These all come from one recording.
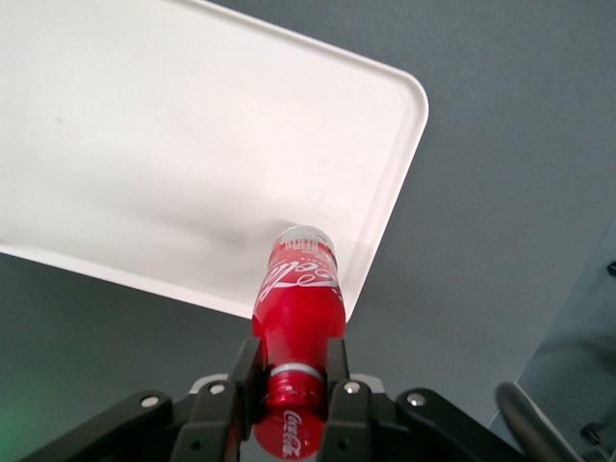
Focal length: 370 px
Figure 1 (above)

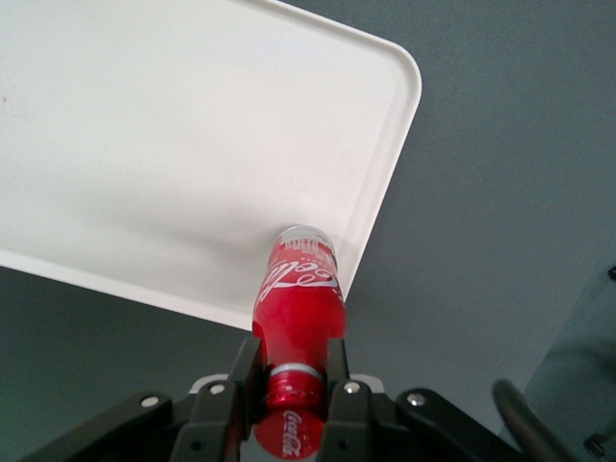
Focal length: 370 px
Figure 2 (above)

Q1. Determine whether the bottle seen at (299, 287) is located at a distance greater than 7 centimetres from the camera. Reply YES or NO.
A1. YES

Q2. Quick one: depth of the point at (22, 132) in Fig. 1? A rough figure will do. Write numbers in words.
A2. thirty-two centimetres

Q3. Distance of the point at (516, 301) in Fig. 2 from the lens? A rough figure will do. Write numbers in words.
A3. thirty-five centimetres

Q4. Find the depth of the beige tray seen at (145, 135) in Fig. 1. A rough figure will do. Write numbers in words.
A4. thirty-three centimetres

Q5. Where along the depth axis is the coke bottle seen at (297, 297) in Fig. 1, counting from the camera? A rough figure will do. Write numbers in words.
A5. seventeen centimetres

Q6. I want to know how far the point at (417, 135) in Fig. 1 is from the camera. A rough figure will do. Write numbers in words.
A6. thirty-three centimetres

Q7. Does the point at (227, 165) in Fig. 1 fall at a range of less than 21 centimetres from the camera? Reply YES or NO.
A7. NO

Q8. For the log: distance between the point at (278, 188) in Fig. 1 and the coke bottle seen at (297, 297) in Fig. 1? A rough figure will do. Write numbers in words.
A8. nineteen centimetres

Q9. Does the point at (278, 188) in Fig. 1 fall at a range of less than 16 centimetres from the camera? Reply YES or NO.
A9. NO

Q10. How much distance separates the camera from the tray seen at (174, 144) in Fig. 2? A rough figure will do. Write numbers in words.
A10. twenty-nine centimetres

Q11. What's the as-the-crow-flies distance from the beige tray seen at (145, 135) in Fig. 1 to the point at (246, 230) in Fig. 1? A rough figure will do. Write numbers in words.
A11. twelve centimetres

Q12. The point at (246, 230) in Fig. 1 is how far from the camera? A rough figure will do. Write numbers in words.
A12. thirty-five centimetres

